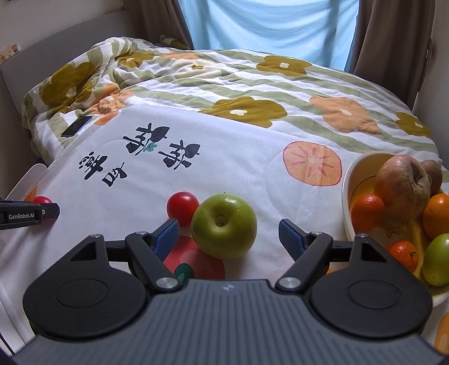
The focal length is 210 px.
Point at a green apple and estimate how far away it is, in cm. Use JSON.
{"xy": [223, 228], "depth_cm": 14.2}
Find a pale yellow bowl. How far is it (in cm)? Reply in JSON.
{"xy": [359, 180], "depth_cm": 20.7}
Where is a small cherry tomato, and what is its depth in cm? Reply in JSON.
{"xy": [183, 204], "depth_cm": 18.2}
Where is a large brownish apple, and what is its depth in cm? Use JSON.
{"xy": [403, 184], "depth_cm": 14.3}
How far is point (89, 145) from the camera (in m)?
0.280
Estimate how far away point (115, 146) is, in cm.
27.5
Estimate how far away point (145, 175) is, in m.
0.238
